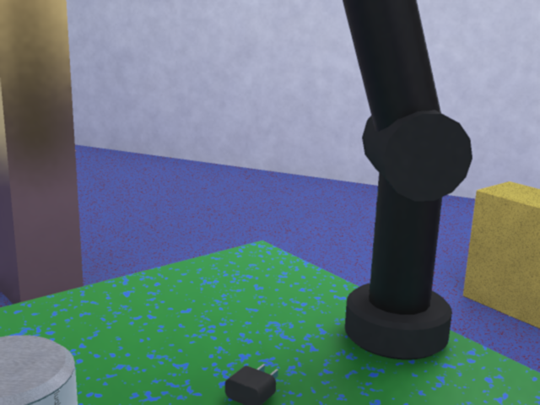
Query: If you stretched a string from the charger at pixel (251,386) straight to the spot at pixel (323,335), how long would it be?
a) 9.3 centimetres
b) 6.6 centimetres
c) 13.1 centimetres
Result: c
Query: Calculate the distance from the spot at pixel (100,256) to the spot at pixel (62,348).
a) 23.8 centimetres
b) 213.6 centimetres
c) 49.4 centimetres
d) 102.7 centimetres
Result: b
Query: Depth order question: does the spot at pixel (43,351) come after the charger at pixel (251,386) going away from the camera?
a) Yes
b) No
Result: b
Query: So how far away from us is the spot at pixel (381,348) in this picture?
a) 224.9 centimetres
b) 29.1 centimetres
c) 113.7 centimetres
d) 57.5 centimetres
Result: d
